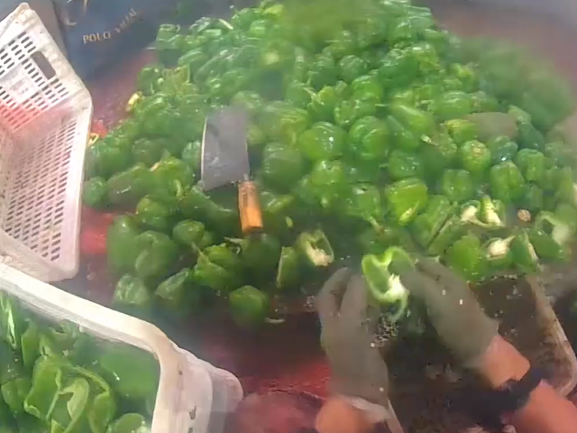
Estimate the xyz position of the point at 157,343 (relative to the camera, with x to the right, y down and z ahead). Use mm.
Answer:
(-101, 97, 245)

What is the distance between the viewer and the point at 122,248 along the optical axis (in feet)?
1.75

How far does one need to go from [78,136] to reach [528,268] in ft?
3.24

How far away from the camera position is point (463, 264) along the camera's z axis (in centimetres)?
49.5

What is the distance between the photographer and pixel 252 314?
1.691 feet

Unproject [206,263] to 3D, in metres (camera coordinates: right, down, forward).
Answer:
(-0.123, 0.071, 0.517)

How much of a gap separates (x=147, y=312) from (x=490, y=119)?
75.3 cm

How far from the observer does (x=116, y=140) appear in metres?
0.64

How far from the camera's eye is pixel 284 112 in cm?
62.2

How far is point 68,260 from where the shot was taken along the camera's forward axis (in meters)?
0.56

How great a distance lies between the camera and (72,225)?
60.5cm

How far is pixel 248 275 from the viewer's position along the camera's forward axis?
1.756 feet

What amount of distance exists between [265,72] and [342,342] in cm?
64.9

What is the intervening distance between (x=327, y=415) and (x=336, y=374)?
42 millimetres

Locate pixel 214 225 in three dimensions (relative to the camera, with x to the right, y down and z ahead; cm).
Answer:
(-12.5, 1.6, 59.3)

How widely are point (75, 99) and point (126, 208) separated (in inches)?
14.63

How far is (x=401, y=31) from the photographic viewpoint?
0.74 meters

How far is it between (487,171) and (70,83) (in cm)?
96.7
